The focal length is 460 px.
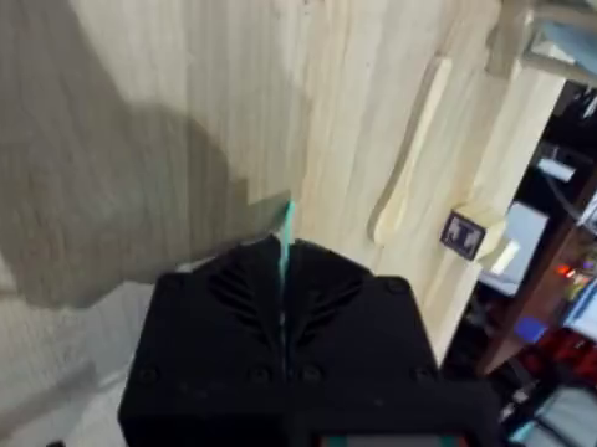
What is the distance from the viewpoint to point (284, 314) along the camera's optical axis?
16.2cm

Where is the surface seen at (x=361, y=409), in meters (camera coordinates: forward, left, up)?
(0.110, -0.015, -0.044)

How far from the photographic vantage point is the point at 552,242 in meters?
1.151

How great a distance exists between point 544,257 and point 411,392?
120.9cm

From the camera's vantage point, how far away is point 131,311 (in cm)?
18.1

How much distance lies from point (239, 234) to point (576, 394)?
259.2cm

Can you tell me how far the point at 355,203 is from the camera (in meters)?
0.246

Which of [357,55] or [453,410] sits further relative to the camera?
[357,55]

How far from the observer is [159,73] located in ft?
0.452

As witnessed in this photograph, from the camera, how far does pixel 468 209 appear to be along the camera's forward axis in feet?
1.105

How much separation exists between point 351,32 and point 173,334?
13.2 centimetres

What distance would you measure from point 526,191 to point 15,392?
1.277m

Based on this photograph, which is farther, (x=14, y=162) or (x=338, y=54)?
(x=338, y=54)

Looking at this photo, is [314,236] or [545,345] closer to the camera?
[314,236]

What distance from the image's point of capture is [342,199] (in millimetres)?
237

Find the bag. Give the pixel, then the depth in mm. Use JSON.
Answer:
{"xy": [284, 236], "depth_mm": 203}

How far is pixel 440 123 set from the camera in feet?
0.857

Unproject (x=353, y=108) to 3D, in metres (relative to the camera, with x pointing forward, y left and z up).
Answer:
(0.206, -0.025, 0.052)
